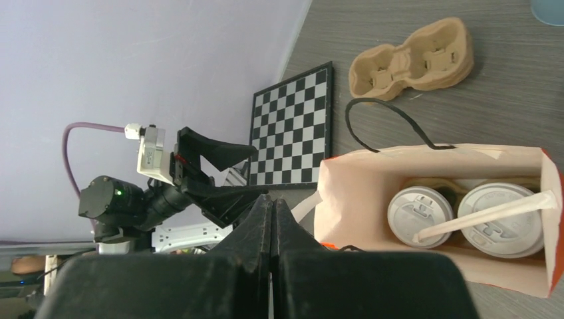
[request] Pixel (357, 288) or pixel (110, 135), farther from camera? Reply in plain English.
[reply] Pixel (110, 135) is more distant.
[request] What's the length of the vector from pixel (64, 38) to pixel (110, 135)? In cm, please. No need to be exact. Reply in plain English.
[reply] Approximately 23cm.
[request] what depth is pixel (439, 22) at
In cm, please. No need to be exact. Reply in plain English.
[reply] 48cm, roughly.
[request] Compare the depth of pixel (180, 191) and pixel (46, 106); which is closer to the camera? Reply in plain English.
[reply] Pixel (180, 191) is in front.
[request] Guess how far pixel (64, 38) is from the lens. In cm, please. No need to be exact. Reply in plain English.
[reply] The camera is 61cm from pixel (64, 38).
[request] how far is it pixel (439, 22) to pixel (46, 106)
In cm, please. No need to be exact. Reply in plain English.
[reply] ~81cm
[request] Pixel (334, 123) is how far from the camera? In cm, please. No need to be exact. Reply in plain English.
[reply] I'd say 70cm.
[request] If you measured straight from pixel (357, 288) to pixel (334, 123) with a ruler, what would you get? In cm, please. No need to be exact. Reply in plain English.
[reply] About 69cm apart.
